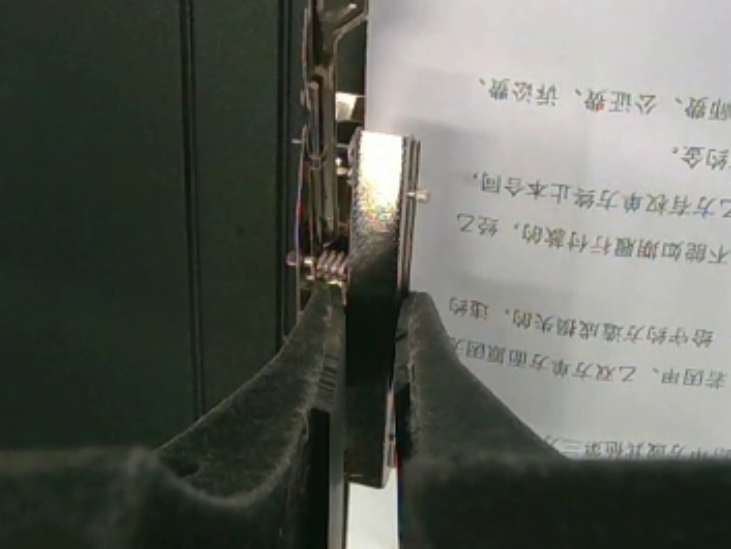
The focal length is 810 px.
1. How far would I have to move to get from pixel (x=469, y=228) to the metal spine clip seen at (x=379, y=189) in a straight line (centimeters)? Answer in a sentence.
Pixel (x=469, y=228) and the metal spine clip seen at (x=379, y=189) sit about 2.8 cm from each other.
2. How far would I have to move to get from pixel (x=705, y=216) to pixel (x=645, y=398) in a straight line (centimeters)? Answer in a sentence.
Pixel (x=705, y=216) and pixel (x=645, y=398) sit about 4.1 cm from each other.
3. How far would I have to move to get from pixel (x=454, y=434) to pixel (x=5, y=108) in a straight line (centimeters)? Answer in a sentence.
Pixel (x=454, y=434) and pixel (x=5, y=108) sit about 13.0 cm from each other.
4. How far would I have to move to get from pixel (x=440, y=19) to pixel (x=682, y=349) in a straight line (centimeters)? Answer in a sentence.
Pixel (x=440, y=19) and pixel (x=682, y=349) sit about 7.9 cm from each other.
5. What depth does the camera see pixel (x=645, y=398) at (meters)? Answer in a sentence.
The z-distance from the camera to pixel (x=645, y=398) is 0.164 m.
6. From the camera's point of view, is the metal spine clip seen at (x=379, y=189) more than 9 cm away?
Yes.
